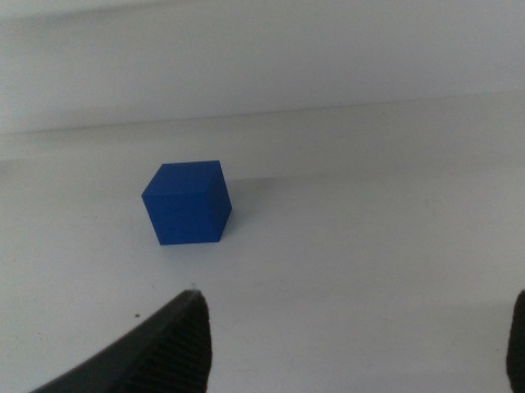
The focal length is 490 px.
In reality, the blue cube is 7.1 centimeters wide.
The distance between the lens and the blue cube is 39.0 centimeters.
